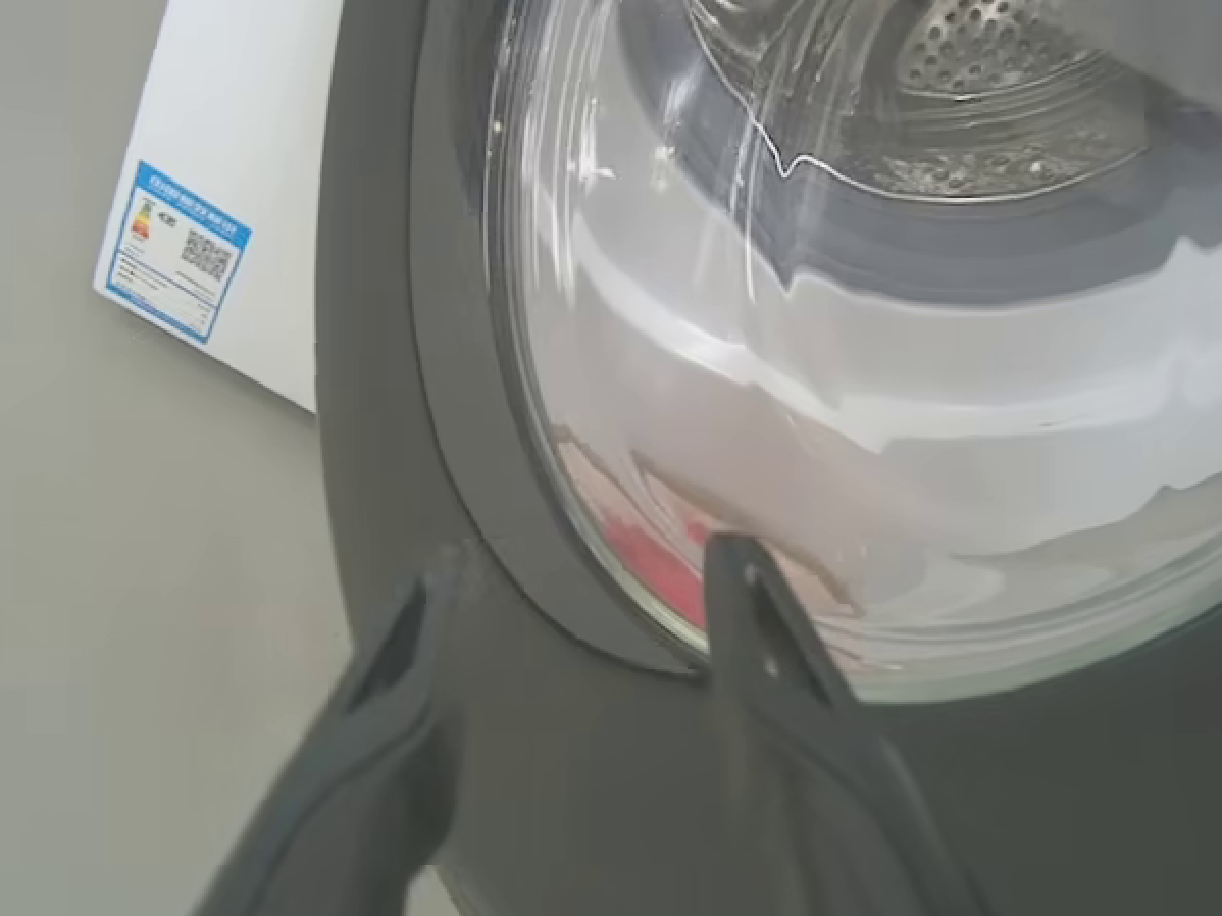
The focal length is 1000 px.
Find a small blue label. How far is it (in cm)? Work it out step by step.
Pixel: (176, 249)
Endpoints: (118, 231), (235, 281)
Apparent span = √((235 - 118)² + (281 - 231)²) = 127 px
True span ≈ 8.2 cm
Depth = focal length × true span / apparent span = 1000 × 8.2 / 127 = 64.6 cm
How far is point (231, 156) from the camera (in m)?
0.566
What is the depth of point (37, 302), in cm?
66.3
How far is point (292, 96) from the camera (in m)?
0.527
